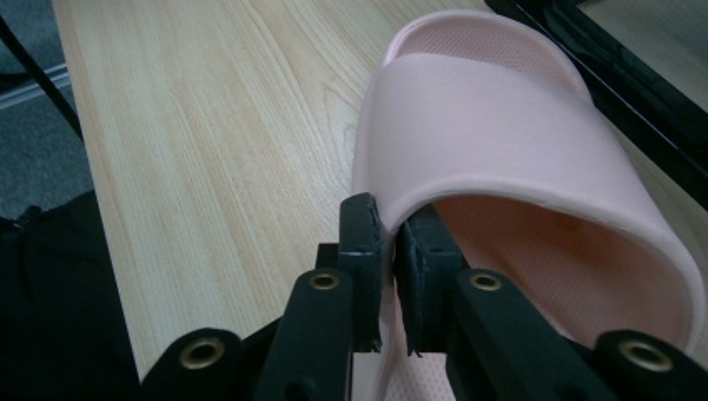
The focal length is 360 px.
Are the camera and the point at column 273, row 131 separated by more than 9 cm?
a: Yes b: No
Answer: a
Are the camera and the point at column 94, row 87 separated by more than 33 cm?
a: No b: Yes
Answer: a
Are the camera and the point at column 655, row 29 separated by more than 10 cm?
a: No b: Yes
Answer: b
Are the camera and the point at column 187, row 50 separated by more than 30 cm?
a: No b: Yes
Answer: a
Are the camera and the point at column 244, row 91 separated by more than 10 cm?
a: No b: Yes
Answer: b
Are the camera and the point at column 343, row 301 separated by more than 12 cm?
a: No b: Yes
Answer: a
Say the depth of the point at column 650, row 107.
a: 8.1 cm b: 37.7 cm c: 17.5 cm d: 81.2 cm
Answer: c
How far is the point at column 273, row 131 to the point at column 244, row 91?
a: 3.3 cm b: 1.9 cm
Answer: a
